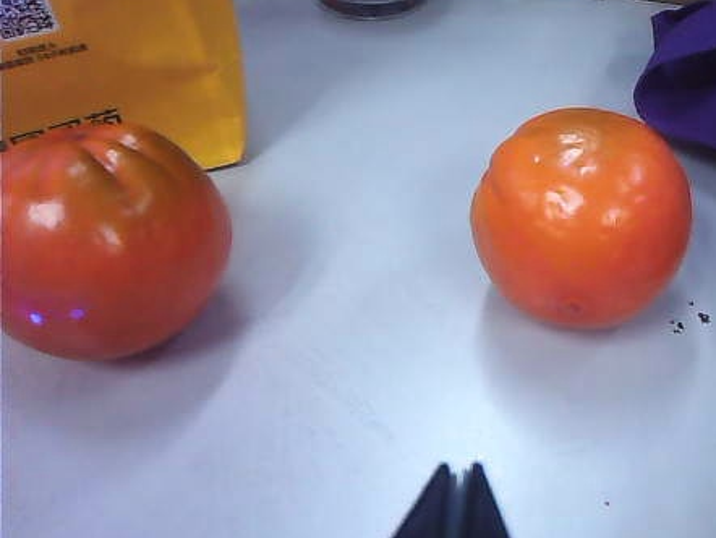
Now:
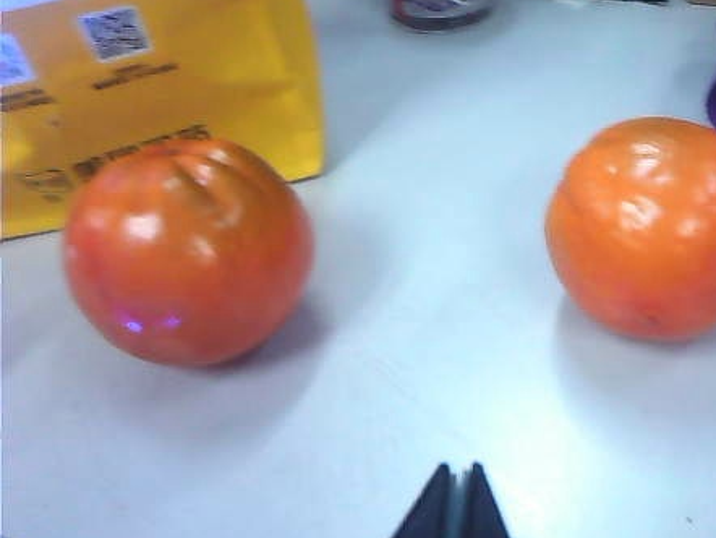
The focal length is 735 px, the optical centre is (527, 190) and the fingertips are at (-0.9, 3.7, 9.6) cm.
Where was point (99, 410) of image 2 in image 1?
out of view
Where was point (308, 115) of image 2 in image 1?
[229, 101]
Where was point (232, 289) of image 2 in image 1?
[141, 279]
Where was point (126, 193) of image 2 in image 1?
[27, 179]
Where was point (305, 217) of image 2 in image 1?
[222, 206]
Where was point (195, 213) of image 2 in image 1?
[101, 200]
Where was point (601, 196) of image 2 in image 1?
[527, 186]
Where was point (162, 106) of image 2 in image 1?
[71, 88]
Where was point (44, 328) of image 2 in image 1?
out of view
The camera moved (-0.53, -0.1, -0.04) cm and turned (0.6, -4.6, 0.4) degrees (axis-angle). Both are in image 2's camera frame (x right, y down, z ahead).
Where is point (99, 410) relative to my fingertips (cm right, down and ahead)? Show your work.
Same point in image 1: out of view, so can't triangulate
Depth by eye ≈ 25.3 cm
Right of the camera ≈ -14.6 cm
Down from the camera ≈ 7.5 cm
From the fingertips = (right, down, depth) - fingertips = (-14.6, 7.5, 25.3) - (-0.9, 3.7, 9.6) = (-13.7, 3.8, 15.7) cm
Between the fingers? no
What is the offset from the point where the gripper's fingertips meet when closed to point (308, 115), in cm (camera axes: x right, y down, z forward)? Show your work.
Same point in image 1: (229, 101)
Lens distortion: small, but the point shifts too little to triangulate reliably
Depth by eye ≈ 33.7 cm
Right of the camera = (x - centre x) × depth / focal length = (308 - 527) × 33.7 / 735 = -10.0 cm
Down from the camera = (y - centre y) × depth / focal length = (115 - 190) × 33.7 / 735 = -3.4 cm
From the fingertips = (right, down, depth) - fingertips = (-10.0, -3.4, 33.7) - (-0.9, 3.7, 9.6) = (-9.1, -7.1, 24.1) cm
Between the fingers? no
